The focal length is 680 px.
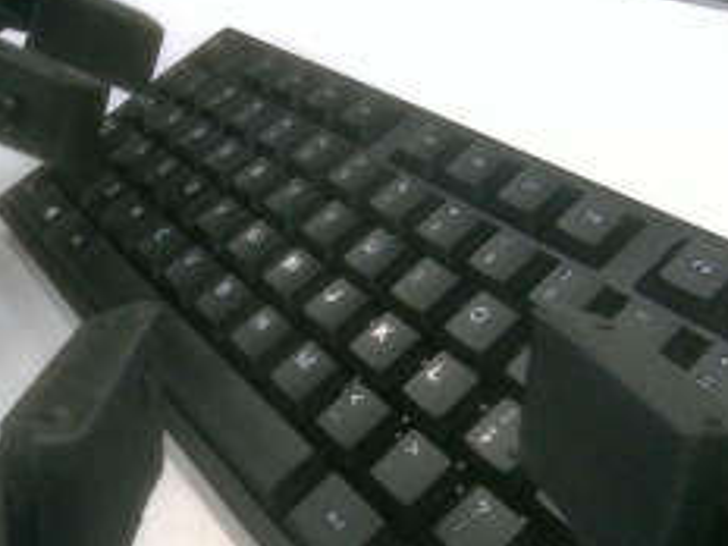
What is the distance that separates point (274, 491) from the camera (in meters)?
0.152

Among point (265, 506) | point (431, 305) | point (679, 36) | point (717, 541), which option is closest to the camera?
point (717, 541)

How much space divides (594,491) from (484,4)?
0.848ft

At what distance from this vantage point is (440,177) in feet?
0.679

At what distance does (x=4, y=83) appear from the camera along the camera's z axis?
0.514 ft

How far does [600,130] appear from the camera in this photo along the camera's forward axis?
237mm

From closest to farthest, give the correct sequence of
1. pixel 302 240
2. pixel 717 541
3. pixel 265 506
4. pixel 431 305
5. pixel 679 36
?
pixel 717 541 < pixel 265 506 < pixel 431 305 < pixel 302 240 < pixel 679 36

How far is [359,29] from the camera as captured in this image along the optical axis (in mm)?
312

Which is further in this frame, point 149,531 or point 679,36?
point 679,36

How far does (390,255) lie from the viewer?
0.618ft

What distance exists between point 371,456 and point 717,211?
4.84 inches

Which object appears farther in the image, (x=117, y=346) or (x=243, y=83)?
(x=243, y=83)

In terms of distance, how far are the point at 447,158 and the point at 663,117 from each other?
2.98 inches

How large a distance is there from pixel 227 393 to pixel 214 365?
0.035 ft

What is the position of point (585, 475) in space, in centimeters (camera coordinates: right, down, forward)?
(2.7, 2.5, 8.7)

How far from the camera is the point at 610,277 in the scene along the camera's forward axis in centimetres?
17.3

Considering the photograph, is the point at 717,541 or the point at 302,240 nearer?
the point at 717,541

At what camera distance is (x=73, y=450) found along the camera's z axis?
63mm

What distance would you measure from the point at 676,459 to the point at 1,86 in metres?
0.160

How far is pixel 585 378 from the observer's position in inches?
3.40

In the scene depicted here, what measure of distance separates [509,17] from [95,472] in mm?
271

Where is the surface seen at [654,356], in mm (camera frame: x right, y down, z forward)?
(34, 10, 86)

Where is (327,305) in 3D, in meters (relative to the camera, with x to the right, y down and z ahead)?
(-0.010, 0.009, 0.182)
